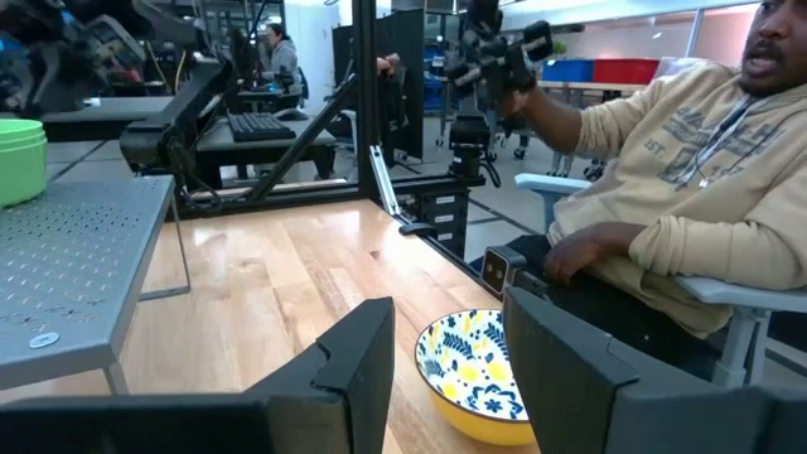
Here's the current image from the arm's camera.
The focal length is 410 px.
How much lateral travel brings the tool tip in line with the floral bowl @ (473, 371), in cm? Roughly 4.4 cm to the right for the floral bowl @ (473, 371).
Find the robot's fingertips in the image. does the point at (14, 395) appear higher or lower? In the image, the point at (14, 395) appears lower than the robot's fingertips.
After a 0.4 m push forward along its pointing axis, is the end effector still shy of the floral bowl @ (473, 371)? No.
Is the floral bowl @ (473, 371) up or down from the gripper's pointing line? In the gripper frame, pointing straight at the floral bowl @ (473, 371) requires the gripper to move down.
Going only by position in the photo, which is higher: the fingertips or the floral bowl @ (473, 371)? In the photo, the fingertips appear higher than the floral bowl @ (473, 371).
